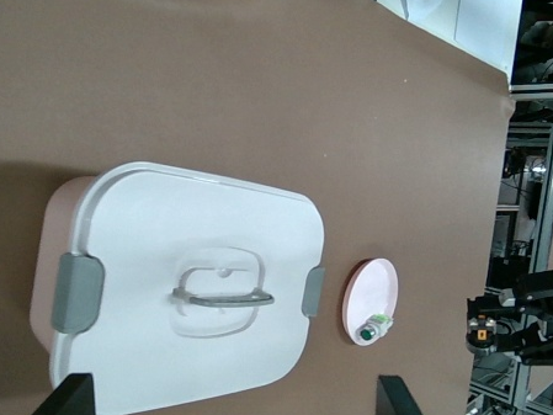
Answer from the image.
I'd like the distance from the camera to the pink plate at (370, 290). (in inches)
37.7 inches.
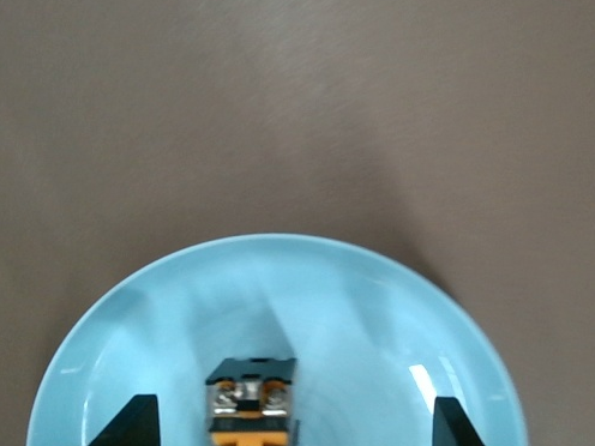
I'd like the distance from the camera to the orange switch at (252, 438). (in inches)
5.9 inches.
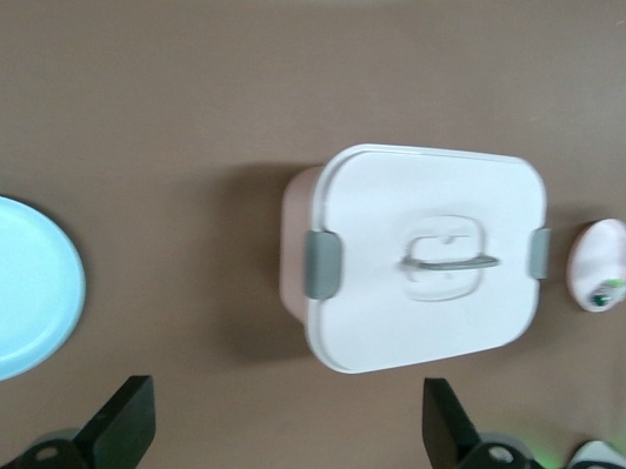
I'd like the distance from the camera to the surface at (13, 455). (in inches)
18.8 inches.
